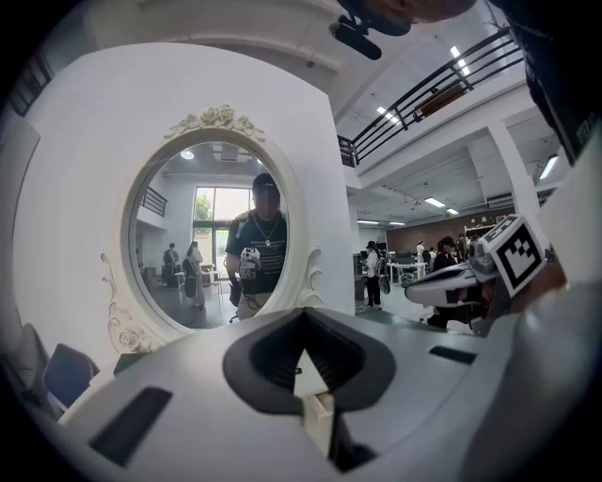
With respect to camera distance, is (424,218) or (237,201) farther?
(424,218)

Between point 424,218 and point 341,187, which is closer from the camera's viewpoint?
point 341,187

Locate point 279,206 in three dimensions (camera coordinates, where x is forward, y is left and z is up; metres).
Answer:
(0.392, 0.062, 0.098)

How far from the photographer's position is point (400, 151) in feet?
6.427

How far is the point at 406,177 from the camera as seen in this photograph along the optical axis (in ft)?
8.674

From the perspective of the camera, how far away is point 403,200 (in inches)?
151.12

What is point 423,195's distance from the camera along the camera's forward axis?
354.1 cm

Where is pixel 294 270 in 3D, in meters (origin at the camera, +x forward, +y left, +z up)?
(0.378, 0.019, -0.079)

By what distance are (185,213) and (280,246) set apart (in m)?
0.284

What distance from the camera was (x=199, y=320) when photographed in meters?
0.315

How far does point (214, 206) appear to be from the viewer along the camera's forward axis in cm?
35.5

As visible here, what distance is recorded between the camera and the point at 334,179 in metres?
0.508

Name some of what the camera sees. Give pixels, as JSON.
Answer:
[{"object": "mirror", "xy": [212, 234]}]

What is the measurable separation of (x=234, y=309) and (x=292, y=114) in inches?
27.64

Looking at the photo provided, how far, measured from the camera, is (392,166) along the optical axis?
2.175 m

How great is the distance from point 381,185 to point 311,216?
133.55 inches

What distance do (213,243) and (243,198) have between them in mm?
151
